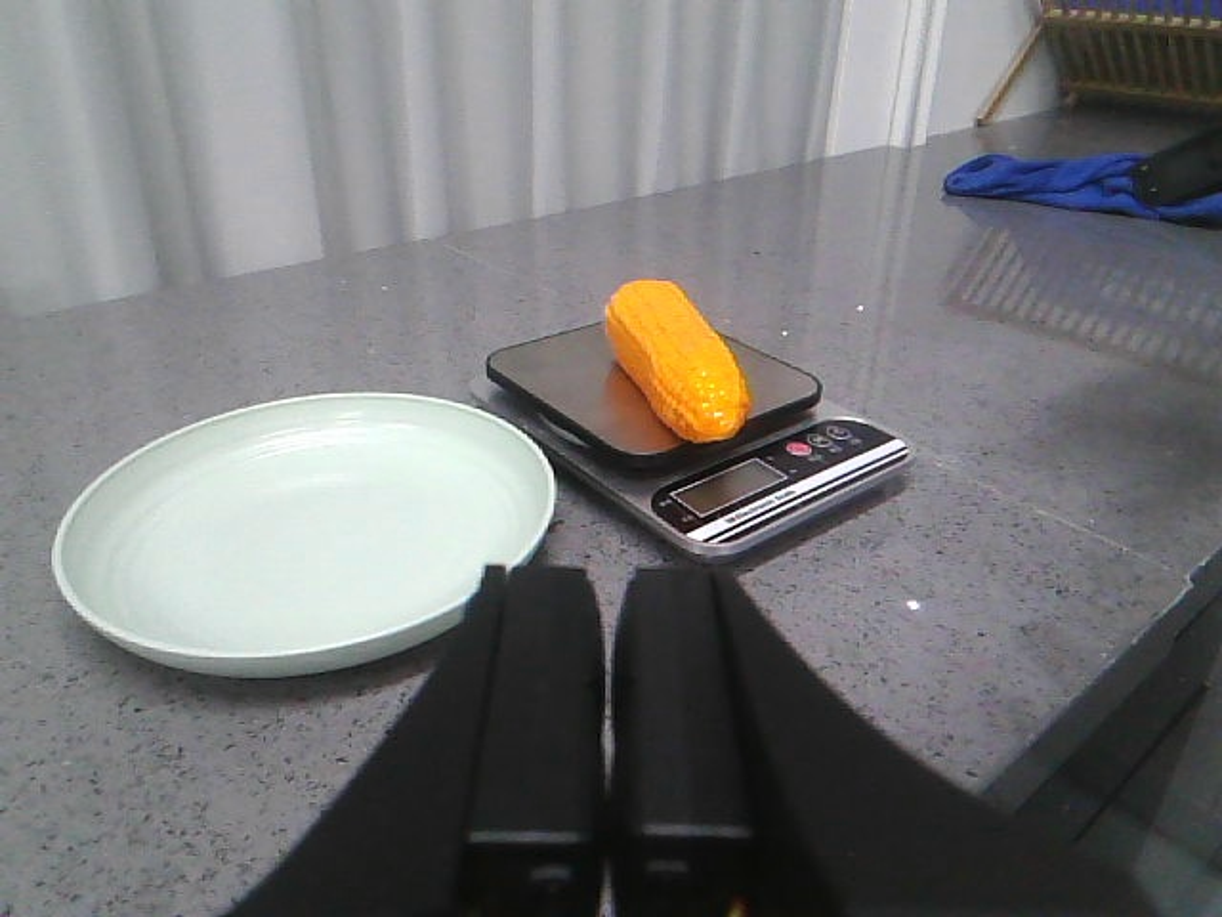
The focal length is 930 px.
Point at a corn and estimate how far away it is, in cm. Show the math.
Pixel: (690, 377)
Endpoints: (641, 387), (717, 332)
Span in the image = √((717 - 641)² + (387 - 332)²) = 94 px
Physical span ≈ 4.4 cm
Distance from the camera = focal length × physical span / span in the image = 930 × 4.4 / 94 = 43.5 cm
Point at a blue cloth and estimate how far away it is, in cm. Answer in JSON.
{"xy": [1096, 182], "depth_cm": 93.7}
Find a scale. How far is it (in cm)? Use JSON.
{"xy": [718, 501], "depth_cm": 40.9}
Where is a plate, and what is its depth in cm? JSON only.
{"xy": [316, 533], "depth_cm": 41.3}
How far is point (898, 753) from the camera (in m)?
0.075
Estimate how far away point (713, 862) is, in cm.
7.7
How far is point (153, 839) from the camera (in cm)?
28.0
